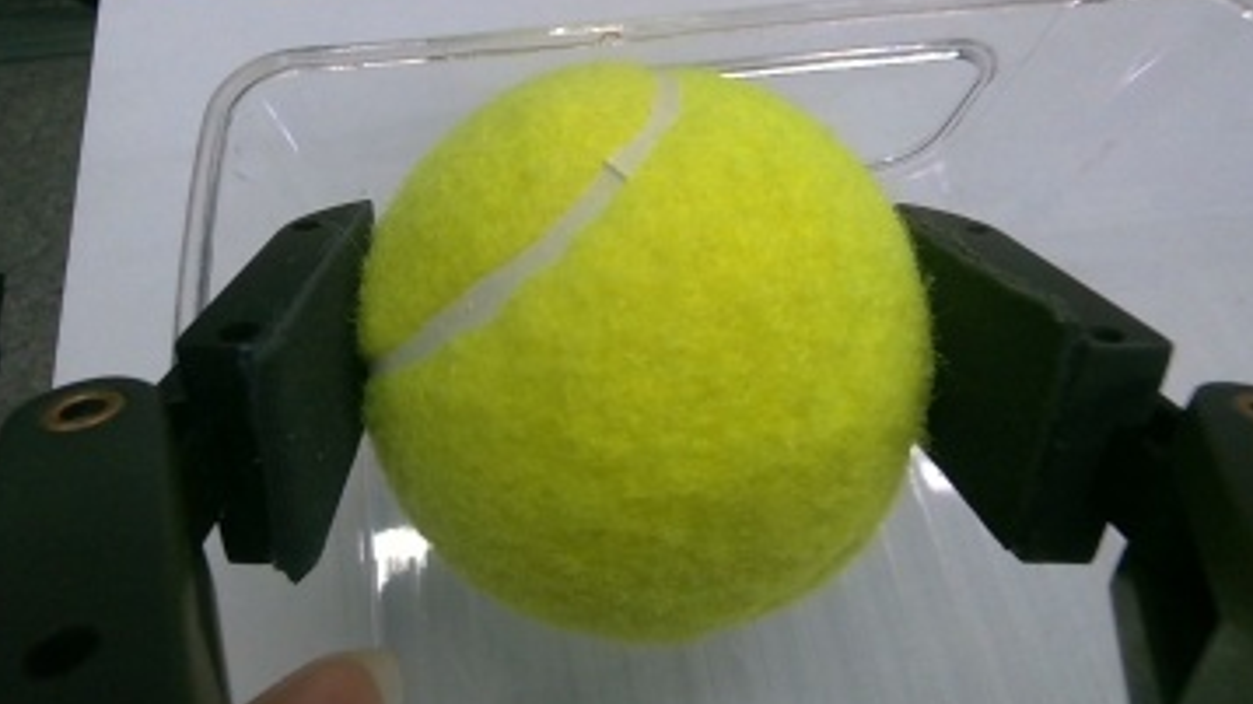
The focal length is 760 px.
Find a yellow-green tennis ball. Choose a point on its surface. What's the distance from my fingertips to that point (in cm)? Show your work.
Where the fingertips would meet: pixel (614, 289), depth ≈ 10.8 cm
Yellow-green tennis ball: pixel (645, 344), depth ≈ 7.2 cm
Ahead = object depth - fingertip depth = 7.2 - 10.8 = -3.6 cm
Right of the fingertips ≈ 0.1 cm
Down from the fingertips ≈ 0.7 cm
Straight-line distance = √(ahead² + right² + down²) = √((-3.6)² + 0.1² + 0.7²) = 3.7 cm
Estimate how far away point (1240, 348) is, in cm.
16.9
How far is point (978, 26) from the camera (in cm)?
12.3
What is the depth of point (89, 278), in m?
0.169
